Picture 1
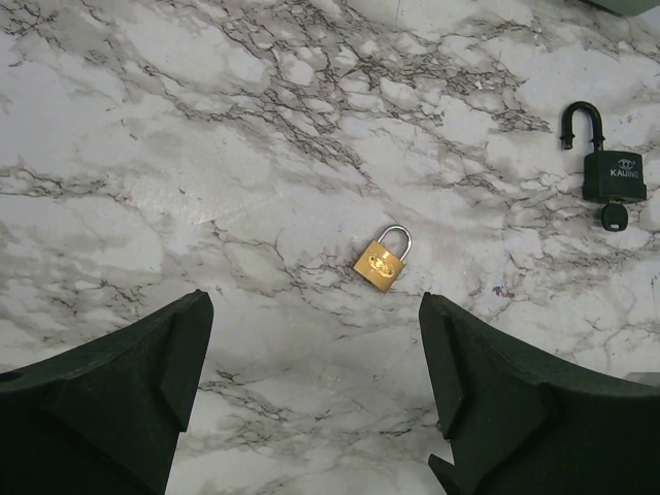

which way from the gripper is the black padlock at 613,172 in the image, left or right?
right

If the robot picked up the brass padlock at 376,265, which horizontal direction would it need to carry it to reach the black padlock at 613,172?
right

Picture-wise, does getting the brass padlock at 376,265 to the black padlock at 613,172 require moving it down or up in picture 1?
up

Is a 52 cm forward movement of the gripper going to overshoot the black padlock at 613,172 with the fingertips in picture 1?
yes

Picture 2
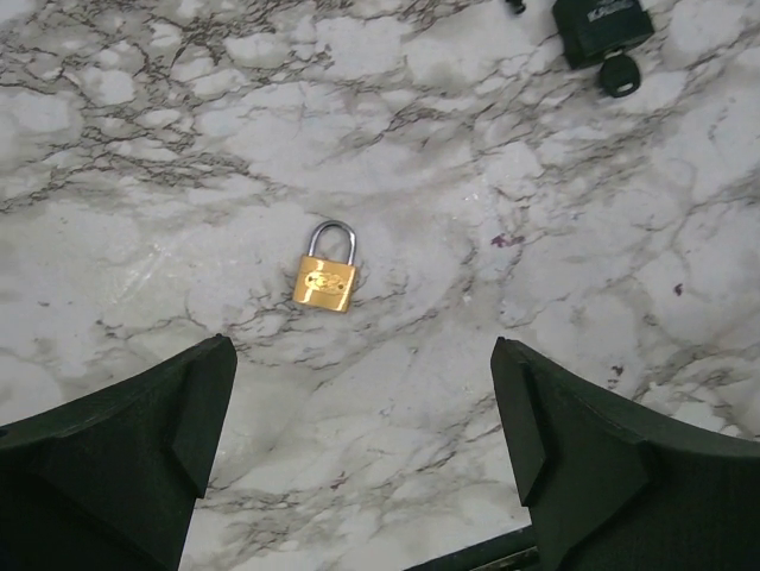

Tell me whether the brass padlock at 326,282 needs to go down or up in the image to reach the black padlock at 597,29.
up

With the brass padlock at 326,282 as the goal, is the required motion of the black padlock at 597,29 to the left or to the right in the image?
left

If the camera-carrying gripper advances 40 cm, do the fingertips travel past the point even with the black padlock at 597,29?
yes

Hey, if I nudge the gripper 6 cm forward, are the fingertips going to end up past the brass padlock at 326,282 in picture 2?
no

